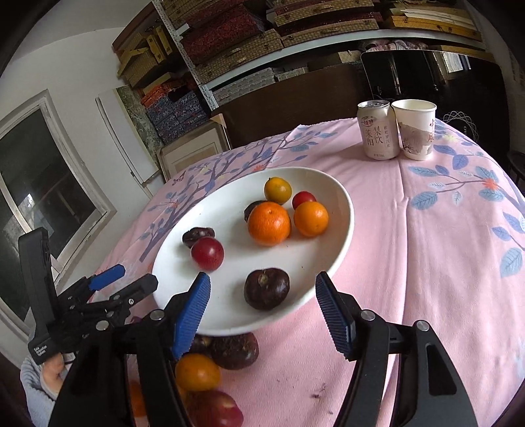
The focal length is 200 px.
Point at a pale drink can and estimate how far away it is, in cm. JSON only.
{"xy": [376, 117], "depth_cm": 23.1}
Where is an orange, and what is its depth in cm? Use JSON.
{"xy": [268, 221], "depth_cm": 20.6}
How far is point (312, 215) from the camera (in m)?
0.194
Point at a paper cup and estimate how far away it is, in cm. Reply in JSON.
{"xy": [414, 114], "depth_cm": 18.5}
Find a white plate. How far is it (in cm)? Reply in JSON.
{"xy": [301, 257], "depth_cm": 19.9}
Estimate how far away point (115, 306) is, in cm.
12.2
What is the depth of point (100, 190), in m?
1.022
